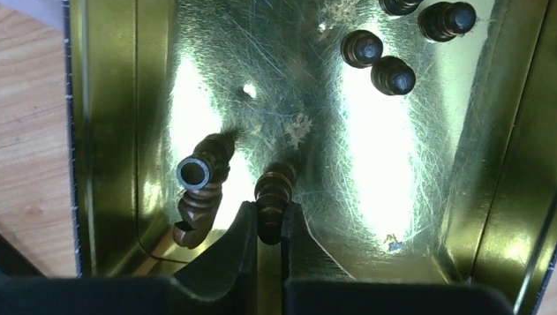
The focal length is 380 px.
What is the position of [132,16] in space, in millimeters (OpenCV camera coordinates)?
(-55, -54, 147)

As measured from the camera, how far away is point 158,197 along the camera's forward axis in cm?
18.7

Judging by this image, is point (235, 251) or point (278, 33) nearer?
point (235, 251)

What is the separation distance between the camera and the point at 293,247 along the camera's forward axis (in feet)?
0.31

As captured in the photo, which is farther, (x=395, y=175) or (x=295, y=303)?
(x=395, y=175)

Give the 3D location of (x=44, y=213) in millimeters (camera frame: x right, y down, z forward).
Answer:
(-123, 29, 202)

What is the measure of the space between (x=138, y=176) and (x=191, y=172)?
3.8 cm

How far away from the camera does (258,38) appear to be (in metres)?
0.16

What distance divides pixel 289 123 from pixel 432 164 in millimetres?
69

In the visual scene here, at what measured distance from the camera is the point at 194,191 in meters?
0.17

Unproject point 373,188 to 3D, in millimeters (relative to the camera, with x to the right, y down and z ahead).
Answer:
(45, 15, 178)

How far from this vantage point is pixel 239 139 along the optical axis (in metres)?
0.18

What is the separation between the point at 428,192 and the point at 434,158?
0.055 feet

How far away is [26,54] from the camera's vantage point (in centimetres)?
18.0

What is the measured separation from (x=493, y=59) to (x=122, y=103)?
0.503ft

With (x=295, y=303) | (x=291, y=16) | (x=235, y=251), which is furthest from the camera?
(x=291, y=16)

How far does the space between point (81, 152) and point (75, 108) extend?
16mm

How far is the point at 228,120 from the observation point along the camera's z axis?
17.6 centimetres

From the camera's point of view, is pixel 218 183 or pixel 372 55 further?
pixel 218 183

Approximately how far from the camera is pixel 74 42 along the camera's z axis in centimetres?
12.2

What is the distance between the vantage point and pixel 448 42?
0.517 feet

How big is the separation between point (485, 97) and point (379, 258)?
90mm

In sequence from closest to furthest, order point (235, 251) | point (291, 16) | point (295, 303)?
point (295, 303)
point (235, 251)
point (291, 16)
